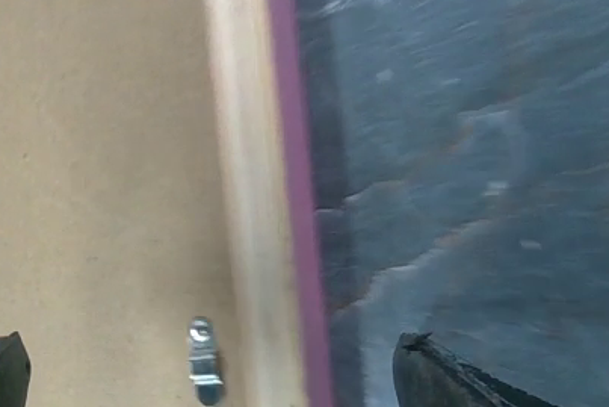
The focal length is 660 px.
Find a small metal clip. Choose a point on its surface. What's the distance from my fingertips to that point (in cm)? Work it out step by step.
Where the fingertips would meet: pixel (208, 350), depth ≈ 15.0 cm
Small metal clip: pixel (203, 353), depth ≈ 18.6 cm
Ahead = object depth - fingertip depth = 18.6 - 15.0 = 3.6 cm
Right of the fingertips ≈ -0.2 cm
Down from the fingertips ≈ 0.5 cm
Straight-line distance = sqrt(ahead^2 + right^2 + down^2) = sqrt(3.6^2 + (-0.2)^2 + 0.5^2) = 3.6 cm
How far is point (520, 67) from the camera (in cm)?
14.3
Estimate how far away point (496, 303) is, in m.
0.151
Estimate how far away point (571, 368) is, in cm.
14.5
